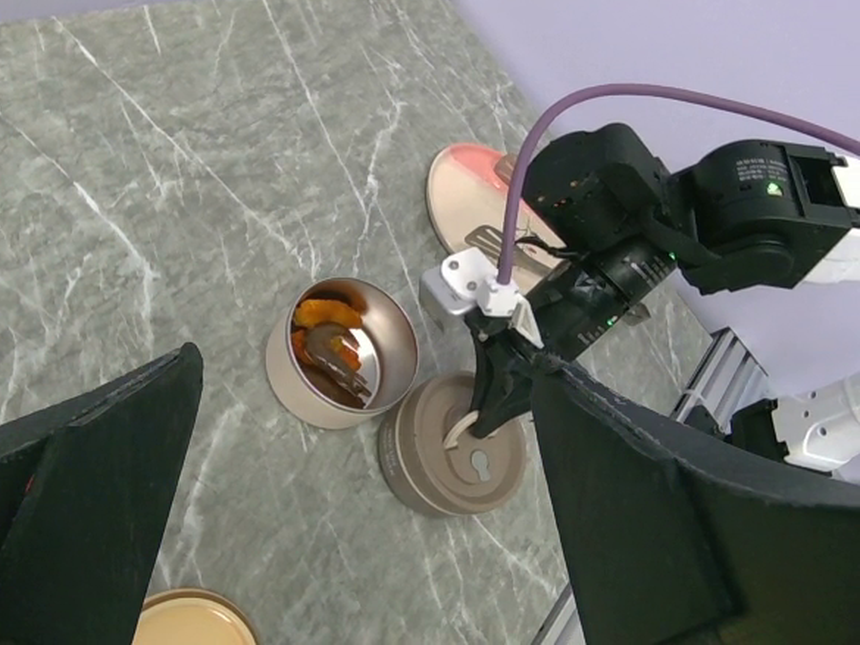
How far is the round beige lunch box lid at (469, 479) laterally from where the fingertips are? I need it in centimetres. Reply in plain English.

Roughly 7cm to the right for the round beige lunch box lid at (469, 479).

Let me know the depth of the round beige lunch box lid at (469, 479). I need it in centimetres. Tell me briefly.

46cm, roughly.

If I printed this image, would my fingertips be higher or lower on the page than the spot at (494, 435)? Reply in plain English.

The fingertips are higher in the image.

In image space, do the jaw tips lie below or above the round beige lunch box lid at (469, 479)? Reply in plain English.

In the 2D image, the jaw tips are above the round beige lunch box lid at (469, 479).

